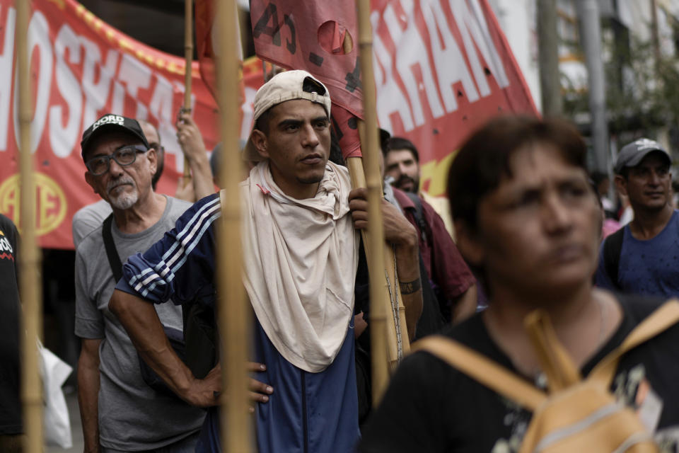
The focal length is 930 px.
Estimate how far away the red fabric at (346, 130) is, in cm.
302.0
